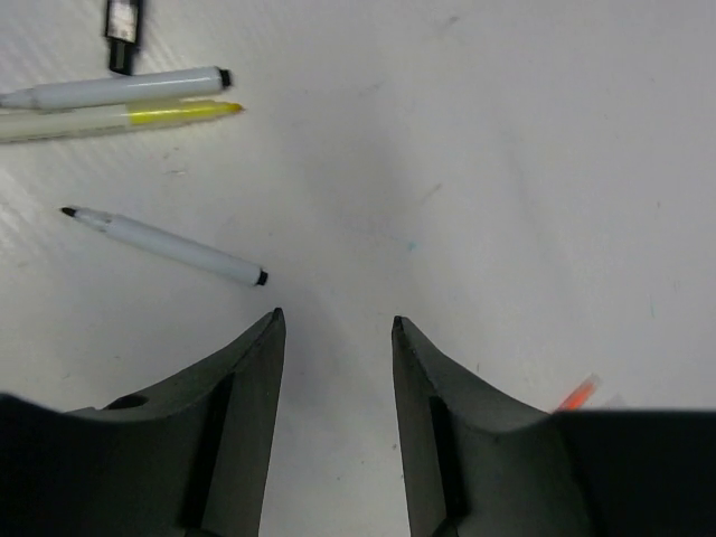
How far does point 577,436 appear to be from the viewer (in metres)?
0.033

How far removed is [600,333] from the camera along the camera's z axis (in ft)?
1.122

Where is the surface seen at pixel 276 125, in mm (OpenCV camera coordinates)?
(-37, -67, 203)

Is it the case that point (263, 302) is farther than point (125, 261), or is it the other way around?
point (263, 302)

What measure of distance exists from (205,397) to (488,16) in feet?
0.806

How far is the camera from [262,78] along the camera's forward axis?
0.640 feet

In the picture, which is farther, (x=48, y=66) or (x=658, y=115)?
(x=658, y=115)

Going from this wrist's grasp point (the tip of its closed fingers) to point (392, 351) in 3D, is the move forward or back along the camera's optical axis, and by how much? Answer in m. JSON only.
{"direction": "back", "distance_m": 0.042}

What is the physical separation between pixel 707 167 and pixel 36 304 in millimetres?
459

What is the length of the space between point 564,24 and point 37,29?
266 millimetres

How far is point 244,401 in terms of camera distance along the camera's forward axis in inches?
3.14

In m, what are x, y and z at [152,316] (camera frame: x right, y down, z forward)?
(-0.094, 0.021, 0.200)

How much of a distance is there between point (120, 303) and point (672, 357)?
448mm

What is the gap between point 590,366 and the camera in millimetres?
346

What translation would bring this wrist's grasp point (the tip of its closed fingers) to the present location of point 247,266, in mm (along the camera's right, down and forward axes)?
(-46, -20, 61)

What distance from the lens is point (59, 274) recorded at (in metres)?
0.181

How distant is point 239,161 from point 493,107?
148mm

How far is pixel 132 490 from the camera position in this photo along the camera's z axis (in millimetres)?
48

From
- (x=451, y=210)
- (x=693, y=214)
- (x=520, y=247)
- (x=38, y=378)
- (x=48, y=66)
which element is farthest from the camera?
(x=693, y=214)

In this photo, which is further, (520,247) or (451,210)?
(520,247)

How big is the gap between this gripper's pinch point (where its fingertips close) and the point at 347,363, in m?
0.107

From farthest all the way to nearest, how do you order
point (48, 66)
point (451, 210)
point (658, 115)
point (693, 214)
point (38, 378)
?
point (693, 214)
point (658, 115)
point (451, 210)
point (38, 378)
point (48, 66)

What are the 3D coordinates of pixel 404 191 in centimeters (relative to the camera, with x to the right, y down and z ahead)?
(2.6, -4.3, 23.9)

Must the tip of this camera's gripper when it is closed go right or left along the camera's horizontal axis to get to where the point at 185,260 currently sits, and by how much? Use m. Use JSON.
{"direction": "left", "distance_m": 0.072}

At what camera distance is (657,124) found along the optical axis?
12.28 inches

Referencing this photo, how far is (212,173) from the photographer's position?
0.643 feet
